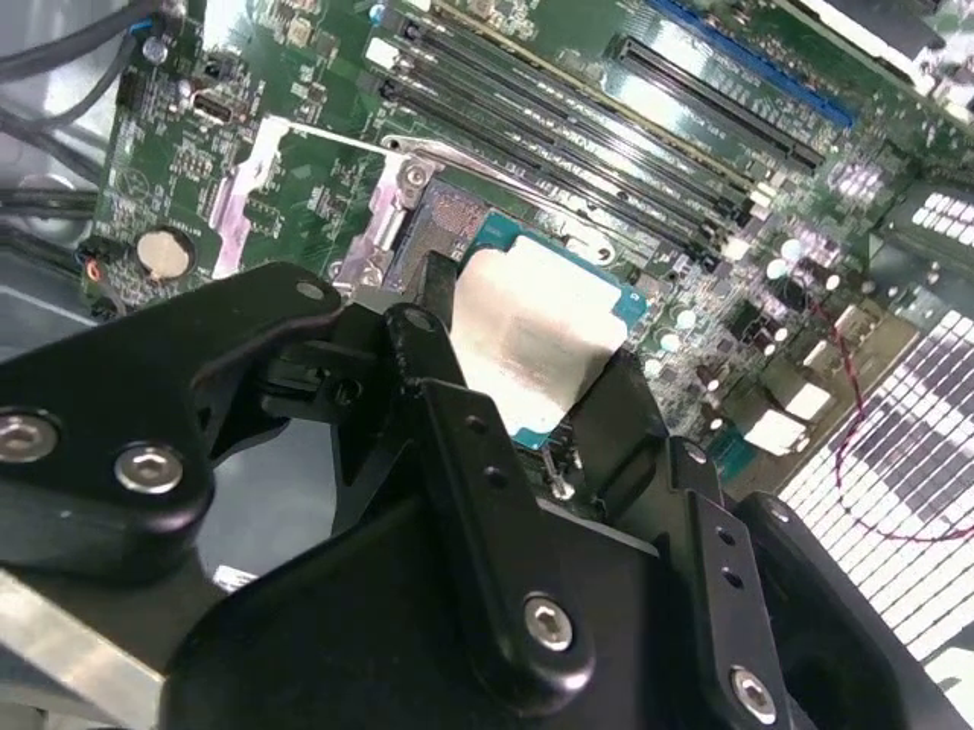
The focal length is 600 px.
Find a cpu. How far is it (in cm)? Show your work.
Position in the image: (536, 327)
Edge pixels: (459, 273), (592, 377)
Size in pixels = √((592 - 459)² + (377 - 273)²) = 169 px
Real size ≈ 4.3 cm
Distance = focal length · real size / size in pixels = 600 · 4.3 / 169 = 15.3 cm
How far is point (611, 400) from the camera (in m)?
0.143
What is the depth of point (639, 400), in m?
0.133
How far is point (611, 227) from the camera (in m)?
0.247
